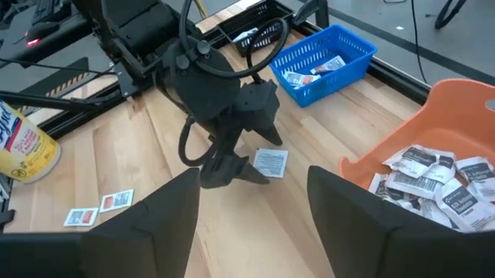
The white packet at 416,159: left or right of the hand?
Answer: right
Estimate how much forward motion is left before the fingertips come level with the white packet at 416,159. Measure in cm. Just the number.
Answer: 19.8
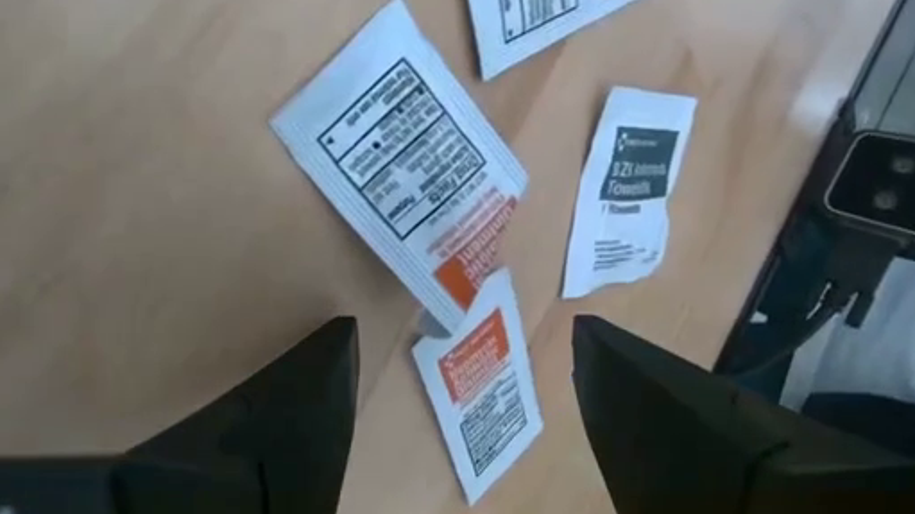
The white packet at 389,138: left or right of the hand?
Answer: left
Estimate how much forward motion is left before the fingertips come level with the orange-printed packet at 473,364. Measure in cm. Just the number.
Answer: 2.6
